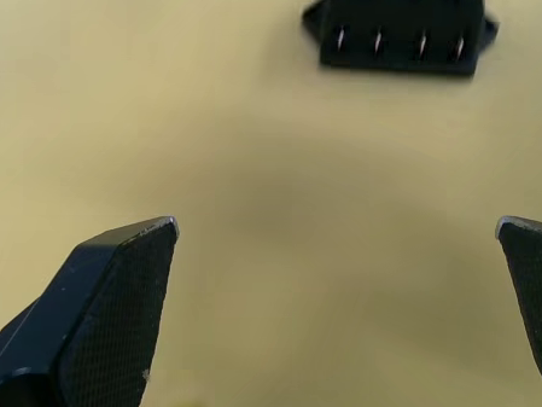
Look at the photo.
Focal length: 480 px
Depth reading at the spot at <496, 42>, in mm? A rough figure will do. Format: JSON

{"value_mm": 197}

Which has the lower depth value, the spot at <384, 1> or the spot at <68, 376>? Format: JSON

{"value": "spot at <68, 376>"}

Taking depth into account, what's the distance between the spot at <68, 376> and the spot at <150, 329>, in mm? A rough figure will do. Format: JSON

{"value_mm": 29}

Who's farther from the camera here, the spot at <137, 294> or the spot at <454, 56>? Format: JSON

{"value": "spot at <454, 56>"}

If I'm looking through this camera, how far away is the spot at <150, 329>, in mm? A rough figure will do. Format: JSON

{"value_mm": 88}

